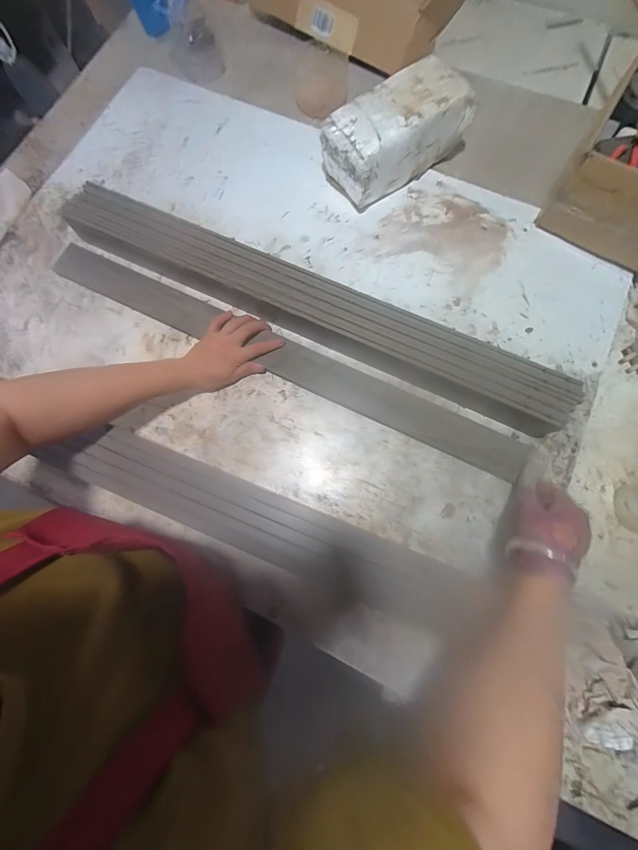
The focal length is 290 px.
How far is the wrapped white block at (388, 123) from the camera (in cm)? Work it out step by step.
Opposite edges: (325, 175), (470, 86)
True size ≈ 29.9 cm
Size in the image = √((470 - 325)² + (175 - 86)²) = 170 px
Distance = focal length · true size / size in the image = 290 · 29.9 / 170 = 51.0 cm
